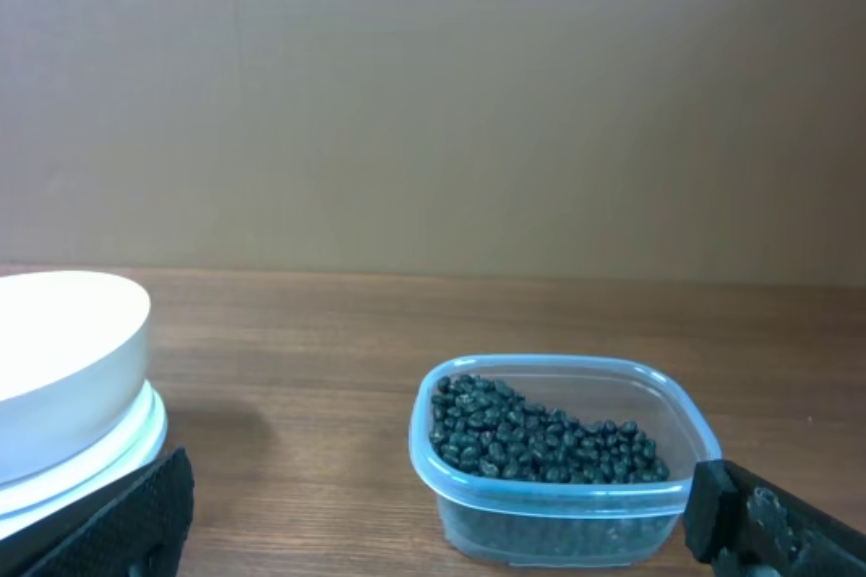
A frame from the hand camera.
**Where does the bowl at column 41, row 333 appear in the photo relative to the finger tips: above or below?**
Above.

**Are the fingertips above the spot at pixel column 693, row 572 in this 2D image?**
Yes.

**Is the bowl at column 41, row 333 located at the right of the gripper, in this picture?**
No.

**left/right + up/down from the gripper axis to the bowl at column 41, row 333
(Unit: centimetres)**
Left: 28.7 cm, down: 10.7 cm.

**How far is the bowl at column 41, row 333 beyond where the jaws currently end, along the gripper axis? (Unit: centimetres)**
24.5 cm.

